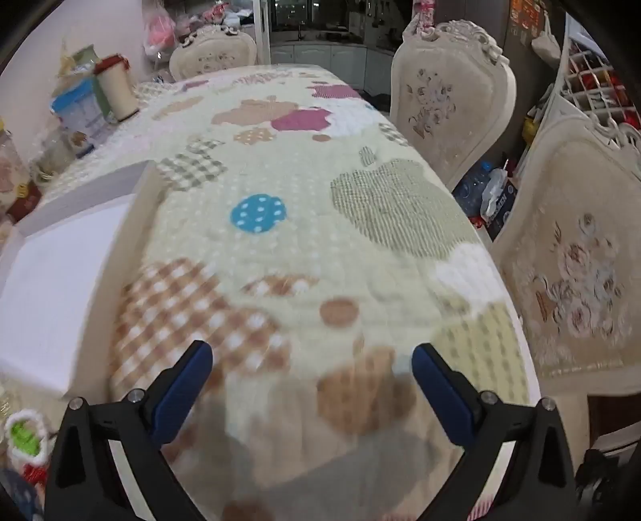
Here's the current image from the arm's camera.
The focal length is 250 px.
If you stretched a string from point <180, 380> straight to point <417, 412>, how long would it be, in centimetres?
12.3
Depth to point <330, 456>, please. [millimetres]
106
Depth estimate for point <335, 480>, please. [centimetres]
9.9
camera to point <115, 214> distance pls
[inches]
7.4
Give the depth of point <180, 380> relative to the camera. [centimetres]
7.8
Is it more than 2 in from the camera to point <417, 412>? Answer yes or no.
Yes
